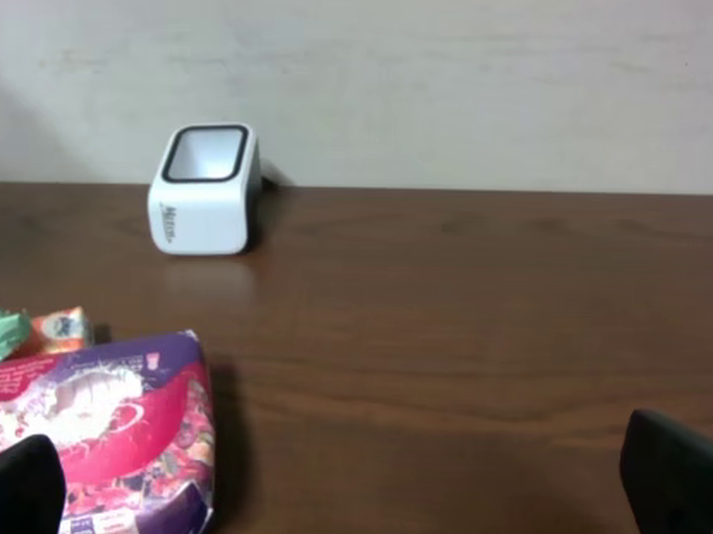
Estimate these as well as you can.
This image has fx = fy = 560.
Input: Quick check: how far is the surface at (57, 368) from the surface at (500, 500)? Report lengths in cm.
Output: Estimated: 23.5 cm.
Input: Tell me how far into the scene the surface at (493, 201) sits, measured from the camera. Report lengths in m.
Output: The surface at (493, 201) sits about 0.572 m away.
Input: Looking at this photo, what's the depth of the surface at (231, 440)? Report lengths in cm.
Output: Maybe 31.1 cm.
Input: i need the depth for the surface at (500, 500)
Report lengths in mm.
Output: 277 mm, roughly.
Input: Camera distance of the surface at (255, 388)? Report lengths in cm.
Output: I'd say 34.7 cm.
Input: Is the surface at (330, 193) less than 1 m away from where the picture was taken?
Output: Yes
